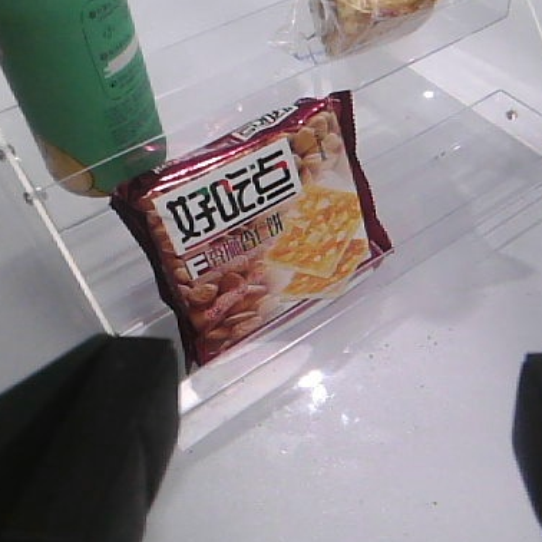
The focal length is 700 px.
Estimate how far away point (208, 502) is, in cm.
37.0
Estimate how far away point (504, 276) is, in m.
0.466
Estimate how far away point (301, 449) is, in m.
0.387
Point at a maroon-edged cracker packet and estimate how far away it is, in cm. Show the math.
Pixel: (257, 225)
Edge pixels: (155, 278), (365, 175)
Size in pixels = √((365 - 155)² + (278 - 175)²) = 234 px
Physical size ≈ 13.7 cm
Depth = focal length · physical size / size in pixels = 700 · 13.7 / 234 = 41.0 cm
